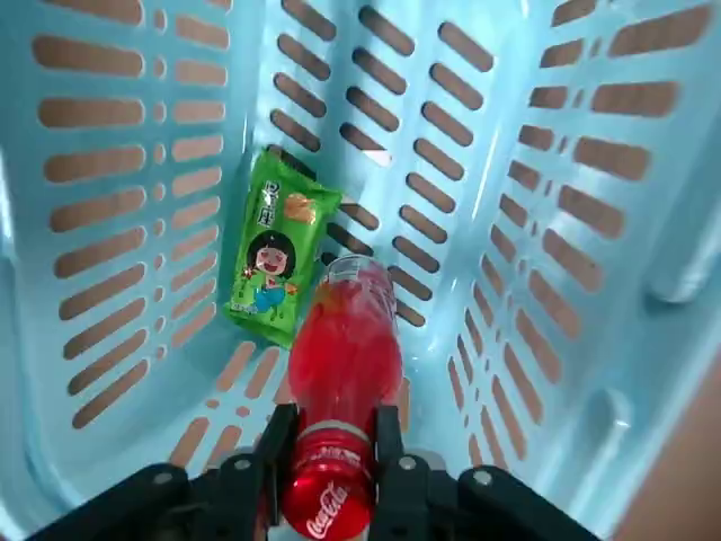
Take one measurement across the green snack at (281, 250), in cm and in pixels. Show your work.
Physical size ≈ 4.8 cm
Edge pixels: (241, 237), (313, 261)
Size in pixels = sqrt((313 - 241)^2 + (261 - 237)^2) = 76 px
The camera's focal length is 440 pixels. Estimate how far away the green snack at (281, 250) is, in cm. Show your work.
Depth = focal length * physical size / size in pixels = 440 * 4.8 / 76 = 27.8 cm
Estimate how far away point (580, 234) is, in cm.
16.4
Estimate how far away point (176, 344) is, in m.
0.27
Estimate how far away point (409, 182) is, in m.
0.29
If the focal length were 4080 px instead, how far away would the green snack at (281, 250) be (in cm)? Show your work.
Depth = focal length * physical size / size in pixels = 4080 * 4.8 / 76 = 257.7 cm
